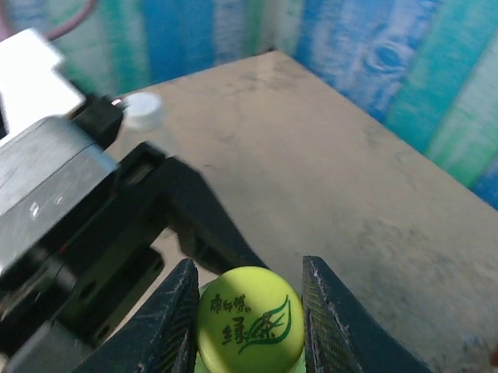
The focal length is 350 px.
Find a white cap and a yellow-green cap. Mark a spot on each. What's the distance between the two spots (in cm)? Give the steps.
White cap: at (144, 113), depth ≈ 33.2 cm
Yellow-green cap: at (250, 311), depth ≈ 8.4 cm
Gap in the image plane ≈ 12.7 cm
Depth gap = 33.2 − 8.4 = 24.8 cm
Distance = √(gap in the image plane² + depth gap²) = √(12.7² + 24.8²) = 27.9 cm
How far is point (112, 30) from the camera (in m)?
0.659
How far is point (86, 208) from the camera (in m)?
0.099
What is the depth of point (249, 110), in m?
0.669
